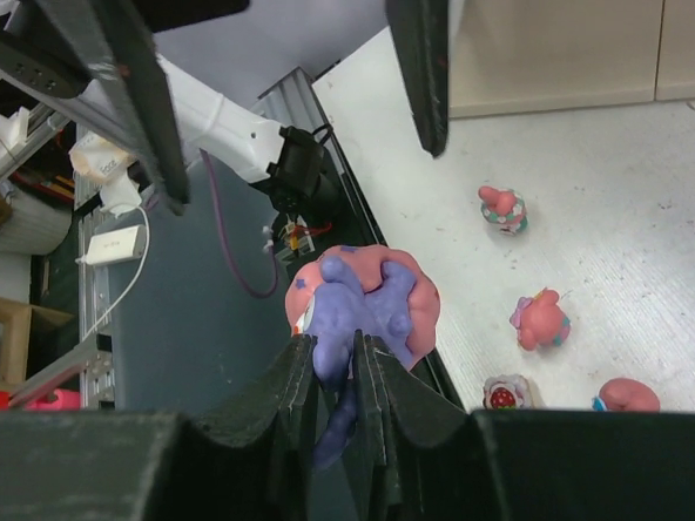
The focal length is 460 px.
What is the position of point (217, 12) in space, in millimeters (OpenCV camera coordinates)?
(-49, -94, 172)

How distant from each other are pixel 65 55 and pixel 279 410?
422mm

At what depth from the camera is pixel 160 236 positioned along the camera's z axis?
82.6 centimetres

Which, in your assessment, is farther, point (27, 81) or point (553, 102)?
point (553, 102)

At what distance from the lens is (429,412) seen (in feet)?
0.250

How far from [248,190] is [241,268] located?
0.134 metres

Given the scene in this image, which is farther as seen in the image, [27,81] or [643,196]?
[643,196]

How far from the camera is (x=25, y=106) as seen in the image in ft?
4.288

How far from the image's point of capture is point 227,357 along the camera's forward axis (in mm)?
654

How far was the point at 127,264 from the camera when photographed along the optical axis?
853 millimetres

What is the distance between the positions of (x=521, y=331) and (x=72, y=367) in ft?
2.512

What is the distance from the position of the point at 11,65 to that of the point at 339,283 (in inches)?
15.12

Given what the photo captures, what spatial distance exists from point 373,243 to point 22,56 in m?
0.398

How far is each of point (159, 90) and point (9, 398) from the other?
973 millimetres

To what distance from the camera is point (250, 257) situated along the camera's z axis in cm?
69.3

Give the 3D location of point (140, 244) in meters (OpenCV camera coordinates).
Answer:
(-0.382, -0.029, 0.840)

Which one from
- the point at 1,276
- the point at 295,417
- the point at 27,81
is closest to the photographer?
the point at 295,417

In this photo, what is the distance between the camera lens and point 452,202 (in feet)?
1.825

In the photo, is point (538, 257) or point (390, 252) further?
point (538, 257)

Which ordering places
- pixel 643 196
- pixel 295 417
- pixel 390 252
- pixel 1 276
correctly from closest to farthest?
pixel 295 417 → pixel 390 252 → pixel 643 196 → pixel 1 276

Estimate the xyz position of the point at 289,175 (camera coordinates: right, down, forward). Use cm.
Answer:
(-6.6, -9.6, 52.3)

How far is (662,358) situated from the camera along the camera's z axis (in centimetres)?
40.6

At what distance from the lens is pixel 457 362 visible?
49.3 centimetres
